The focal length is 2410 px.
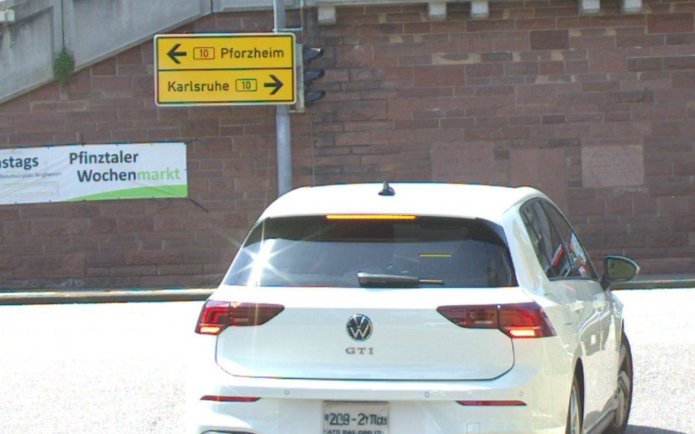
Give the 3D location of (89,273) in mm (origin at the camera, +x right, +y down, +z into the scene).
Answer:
(-3751, 828, 35192)

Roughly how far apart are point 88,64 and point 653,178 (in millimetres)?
8361

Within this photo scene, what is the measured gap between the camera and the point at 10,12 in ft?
124

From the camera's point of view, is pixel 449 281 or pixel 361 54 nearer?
pixel 449 281

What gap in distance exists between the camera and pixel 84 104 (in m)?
35.1

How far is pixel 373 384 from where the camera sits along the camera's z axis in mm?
10170

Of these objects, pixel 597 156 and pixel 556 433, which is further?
pixel 597 156

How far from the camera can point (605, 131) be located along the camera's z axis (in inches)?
1381

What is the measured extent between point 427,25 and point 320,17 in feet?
5.23

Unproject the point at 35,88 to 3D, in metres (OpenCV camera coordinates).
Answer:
(-4.52, -1.85, 35.04)

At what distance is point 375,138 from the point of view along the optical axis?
3499cm

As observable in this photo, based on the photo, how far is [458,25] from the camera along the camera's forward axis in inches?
1382

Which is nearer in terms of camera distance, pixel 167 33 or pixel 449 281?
pixel 449 281

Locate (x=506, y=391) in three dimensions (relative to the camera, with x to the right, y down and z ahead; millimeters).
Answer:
(666, 722, 10059)

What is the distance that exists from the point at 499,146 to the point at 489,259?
82.3 feet

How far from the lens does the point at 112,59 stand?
3505cm

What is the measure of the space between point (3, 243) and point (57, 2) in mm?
3574

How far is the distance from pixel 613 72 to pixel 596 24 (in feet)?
2.36

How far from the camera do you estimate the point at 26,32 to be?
3501 centimetres

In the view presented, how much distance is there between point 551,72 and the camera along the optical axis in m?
35.1

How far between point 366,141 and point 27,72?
197 inches
